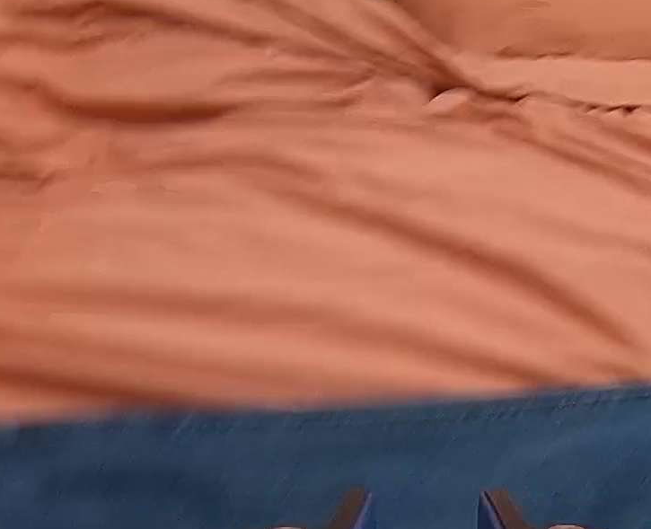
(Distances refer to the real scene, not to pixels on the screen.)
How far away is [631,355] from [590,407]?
2.83 inches

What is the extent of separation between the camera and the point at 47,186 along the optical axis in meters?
0.64

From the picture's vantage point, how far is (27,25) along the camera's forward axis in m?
0.75

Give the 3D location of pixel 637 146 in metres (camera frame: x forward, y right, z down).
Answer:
(0.711, 0.358, -0.146)

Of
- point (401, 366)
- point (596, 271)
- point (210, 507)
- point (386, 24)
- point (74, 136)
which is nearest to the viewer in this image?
point (210, 507)

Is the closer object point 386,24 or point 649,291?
point 649,291

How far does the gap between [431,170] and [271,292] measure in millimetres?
251

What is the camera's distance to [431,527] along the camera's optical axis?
0.973ft

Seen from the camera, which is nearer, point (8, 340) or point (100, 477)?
point (100, 477)

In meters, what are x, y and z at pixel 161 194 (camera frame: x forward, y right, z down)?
(0.620, -0.157, -0.068)

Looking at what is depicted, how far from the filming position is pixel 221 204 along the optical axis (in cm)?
59.5

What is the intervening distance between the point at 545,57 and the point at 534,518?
85.2 cm

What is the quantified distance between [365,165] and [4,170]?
0.39m

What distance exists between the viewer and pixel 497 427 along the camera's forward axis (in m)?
0.35

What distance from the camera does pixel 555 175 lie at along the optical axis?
643mm

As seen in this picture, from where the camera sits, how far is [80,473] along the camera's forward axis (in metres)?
0.32

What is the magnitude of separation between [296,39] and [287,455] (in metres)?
0.61

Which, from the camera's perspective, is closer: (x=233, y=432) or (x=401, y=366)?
(x=233, y=432)

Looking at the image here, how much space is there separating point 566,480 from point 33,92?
2.292ft

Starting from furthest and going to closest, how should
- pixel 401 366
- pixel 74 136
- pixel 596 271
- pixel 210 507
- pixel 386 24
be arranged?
pixel 386 24
pixel 74 136
pixel 596 271
pixel 401 366
pixel 210 507

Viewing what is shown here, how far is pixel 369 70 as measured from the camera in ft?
2.71

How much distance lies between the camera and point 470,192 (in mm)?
599

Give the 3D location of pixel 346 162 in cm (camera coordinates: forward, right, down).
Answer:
(65.3, 1.9, -10.1)
